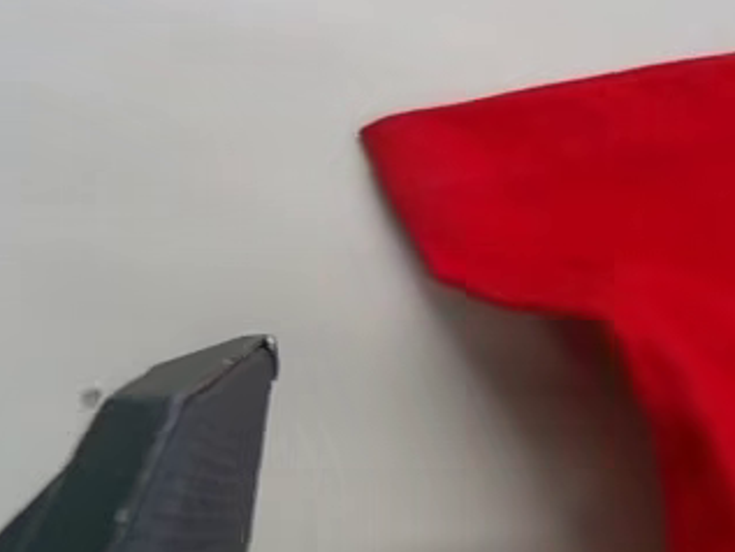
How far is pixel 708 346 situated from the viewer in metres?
0.143

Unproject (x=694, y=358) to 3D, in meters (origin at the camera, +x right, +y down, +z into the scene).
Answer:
(0.052, 0.013, 0.140)

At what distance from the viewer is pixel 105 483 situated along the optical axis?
6.7cm

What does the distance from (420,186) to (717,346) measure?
0.194 ft

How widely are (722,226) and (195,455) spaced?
0.129 m

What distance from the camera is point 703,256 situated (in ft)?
0.548

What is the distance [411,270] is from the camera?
0.159 metres

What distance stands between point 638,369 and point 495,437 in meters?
0.026

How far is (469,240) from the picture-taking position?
16.1 cm

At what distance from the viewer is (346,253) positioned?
0.159 meters

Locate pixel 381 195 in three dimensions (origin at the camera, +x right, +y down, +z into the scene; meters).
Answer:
(0.003, -0.014, 0.166)

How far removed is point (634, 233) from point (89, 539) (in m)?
0.128

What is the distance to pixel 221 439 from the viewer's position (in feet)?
0.274

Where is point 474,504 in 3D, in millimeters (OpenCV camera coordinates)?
(16, 35, 137)

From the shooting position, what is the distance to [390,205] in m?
0.165

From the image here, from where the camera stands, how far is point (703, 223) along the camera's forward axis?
0.563 ft
